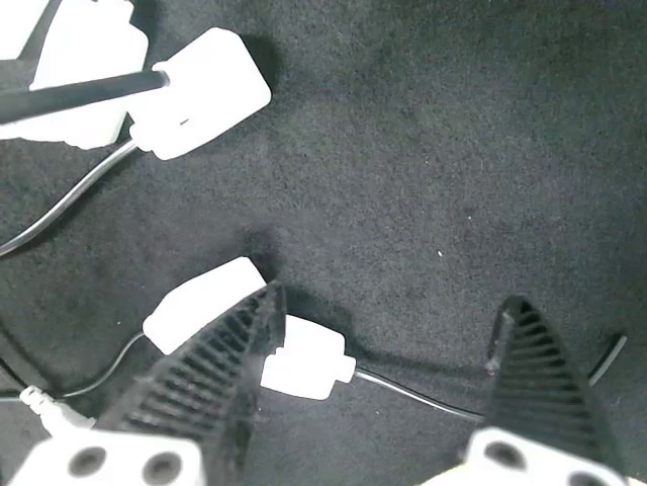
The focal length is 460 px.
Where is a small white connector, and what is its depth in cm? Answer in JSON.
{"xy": [59, 419], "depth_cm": 22.9}
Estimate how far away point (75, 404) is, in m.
0.242
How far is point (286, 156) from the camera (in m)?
0.184
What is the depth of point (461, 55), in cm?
16.3
